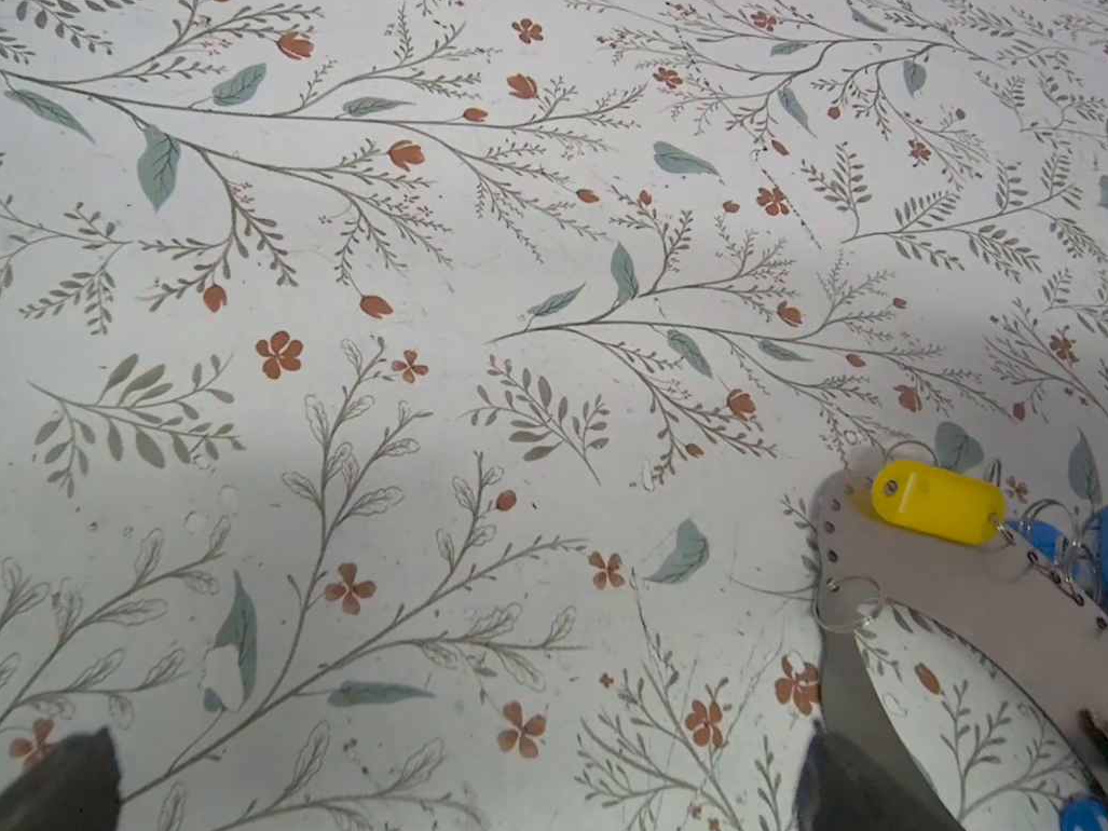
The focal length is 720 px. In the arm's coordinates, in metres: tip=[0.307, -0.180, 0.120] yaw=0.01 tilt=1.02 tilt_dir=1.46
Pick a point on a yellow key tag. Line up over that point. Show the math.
Yellow key tag: at (921, 498)
Where the gripper would land: (361, 803)
Error right in the image ~ 0.188 m
Error up in the image ~ 0.085 m
Image right, in the arm's axes = (cos(yaw), sin(yaw)) = (cos(0.01), sin(0.01)) = (1.000, 0.010)
Image up, in the arm's axes = (-sin(yaw), cos(yaw)) = (-0.010, 1.000)
Move = error right * image right + error up * image up = 0.188 * (1.000, 0.010) + 0.085 * (-0.010, 1.000) = (0.187, 0.087) m
Goal = tip + move = (0.307, -0.180) + (0.187, 0.087) = (0.494, -0.093) m
Distance to move = sqrt(0.187**2 + 0.087**2) = 0.206 m
Already lined up (within 0.02 m)? 0.206 >= 0.02, so no
